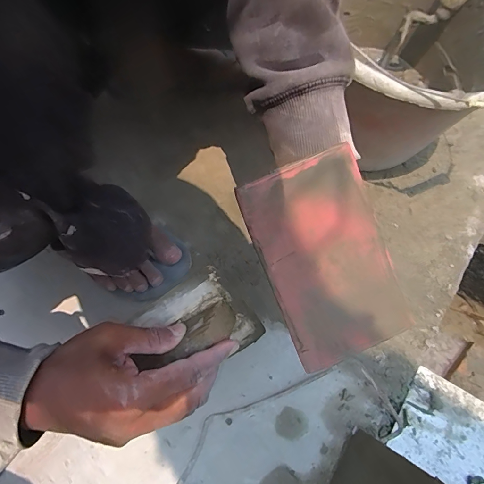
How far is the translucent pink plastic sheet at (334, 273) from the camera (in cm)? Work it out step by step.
Edges: (286, 165), (359, 353)
Actual span ≈ 14.3 cm
Apparent span = √((359 − 286)² + (353 − 165)²) = 202 px
Focal length ≈ 360 px
Distance from the camera = focal length × actual span ÷ apparent span = 360 × 14.3 ÷ 202 = 25.5 cm
